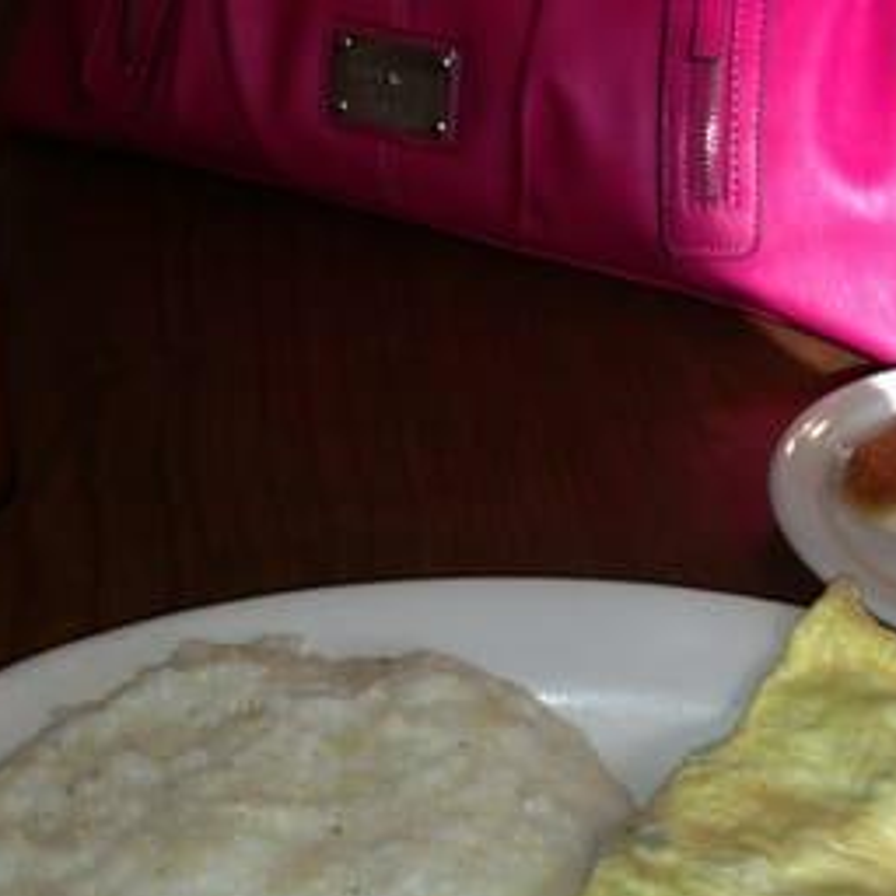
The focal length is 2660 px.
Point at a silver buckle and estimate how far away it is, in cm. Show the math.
Pixel: (393, 85)
Endpoints: (330, 68), (453, 103)
Span in the image = sqrt((453 - 330)^2 + (103 - 68)^2) = 128 px
Actual span: about 4.1 cm
Depth = focal length * actual span / span in the image = 2660 * 4.1 / 128 = 85.2 cm
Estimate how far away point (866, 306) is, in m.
0.824
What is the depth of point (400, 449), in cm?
79.4
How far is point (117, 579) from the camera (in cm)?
73.9
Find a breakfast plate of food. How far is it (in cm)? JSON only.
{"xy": [376, 866], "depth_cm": 59.7}
